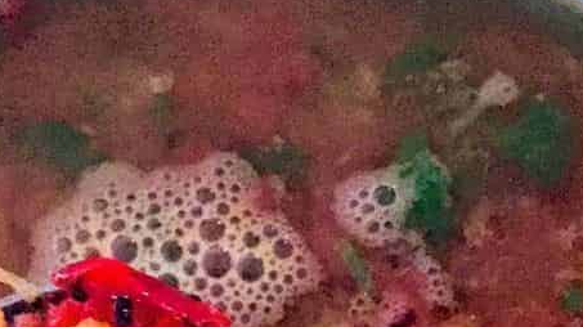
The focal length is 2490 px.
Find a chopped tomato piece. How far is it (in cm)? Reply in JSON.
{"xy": [137, 290], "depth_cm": 24.9}
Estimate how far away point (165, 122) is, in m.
0.284
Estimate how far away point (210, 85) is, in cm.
28.5
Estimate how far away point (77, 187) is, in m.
0.283
